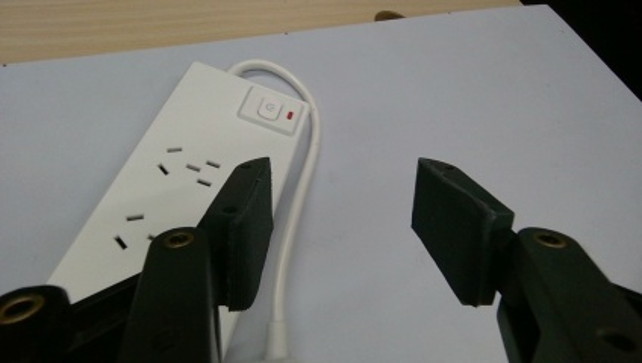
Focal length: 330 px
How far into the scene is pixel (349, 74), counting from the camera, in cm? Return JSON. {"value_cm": 28.2}
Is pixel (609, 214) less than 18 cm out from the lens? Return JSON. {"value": false}
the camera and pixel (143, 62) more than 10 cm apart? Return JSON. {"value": true}
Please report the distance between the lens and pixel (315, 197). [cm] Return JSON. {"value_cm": 21.9}
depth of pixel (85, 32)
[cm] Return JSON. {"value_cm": 26.1}
